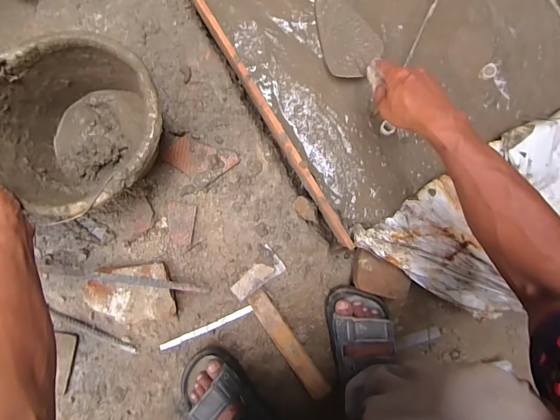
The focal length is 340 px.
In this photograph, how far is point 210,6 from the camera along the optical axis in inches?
22.49

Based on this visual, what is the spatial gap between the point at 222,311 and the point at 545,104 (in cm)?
67.4

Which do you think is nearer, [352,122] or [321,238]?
[352,122]

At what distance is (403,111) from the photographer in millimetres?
417

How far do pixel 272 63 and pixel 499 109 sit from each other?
1.314 ft

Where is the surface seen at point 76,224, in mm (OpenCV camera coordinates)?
(-358, 26, 604)

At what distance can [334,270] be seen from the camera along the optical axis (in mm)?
638

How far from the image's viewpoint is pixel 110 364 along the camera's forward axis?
61.3 cm

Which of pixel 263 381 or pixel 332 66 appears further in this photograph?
pixel 263 381

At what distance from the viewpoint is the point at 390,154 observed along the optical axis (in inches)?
23.07

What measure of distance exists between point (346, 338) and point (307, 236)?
18.7cm

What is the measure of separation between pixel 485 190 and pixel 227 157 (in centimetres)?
39.1

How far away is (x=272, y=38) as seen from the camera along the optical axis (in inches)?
22.54

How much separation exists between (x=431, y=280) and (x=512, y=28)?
455 millimetres

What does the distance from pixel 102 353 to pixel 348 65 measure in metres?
0.65

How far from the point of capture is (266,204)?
62.0 cm

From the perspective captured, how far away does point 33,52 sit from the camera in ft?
1.49

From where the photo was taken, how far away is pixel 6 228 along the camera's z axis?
16.06 inches

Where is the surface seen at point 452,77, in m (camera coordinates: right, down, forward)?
(0.298, -0.228, 0.592)

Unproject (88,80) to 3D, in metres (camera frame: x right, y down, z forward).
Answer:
(-0.301, -0.203, 0.541)
